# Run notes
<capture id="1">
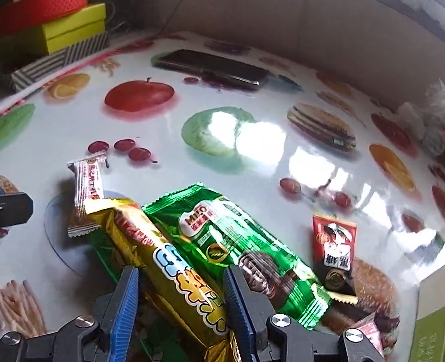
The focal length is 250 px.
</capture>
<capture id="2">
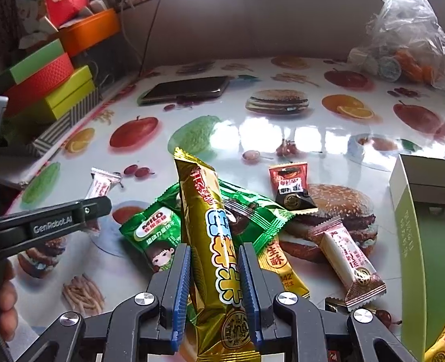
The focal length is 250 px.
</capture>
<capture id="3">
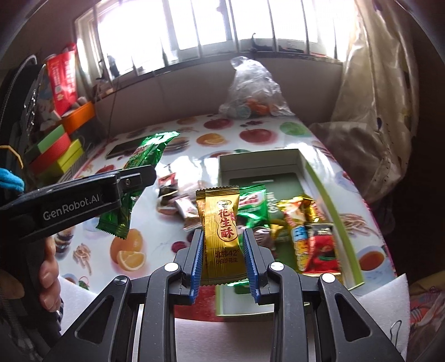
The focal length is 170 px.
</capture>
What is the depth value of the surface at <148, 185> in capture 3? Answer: I'd say 5.5 inches.
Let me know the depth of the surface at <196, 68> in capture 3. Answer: About 20.5 inches from the camera.
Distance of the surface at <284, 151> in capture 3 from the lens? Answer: It's 11.2 inches away.
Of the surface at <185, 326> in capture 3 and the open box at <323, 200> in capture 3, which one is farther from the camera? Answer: The open box at <323, 200> in capture 3 is further away.
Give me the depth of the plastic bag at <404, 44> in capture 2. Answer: Around 12.0 inches.
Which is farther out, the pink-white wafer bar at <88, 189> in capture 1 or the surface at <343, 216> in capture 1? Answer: The surface at <343, 216> in capture 1 lies farther out.
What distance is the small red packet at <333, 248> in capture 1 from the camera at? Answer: 6.3 inches.
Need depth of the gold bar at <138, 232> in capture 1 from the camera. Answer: Maybe 4.9 inches.
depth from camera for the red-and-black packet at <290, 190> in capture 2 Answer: About 8.3 inches.
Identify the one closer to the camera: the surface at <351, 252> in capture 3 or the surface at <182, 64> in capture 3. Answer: The surface at <351, 252> in capture 3 is in front.
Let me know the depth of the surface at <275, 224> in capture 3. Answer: Close to 8.1 inches.
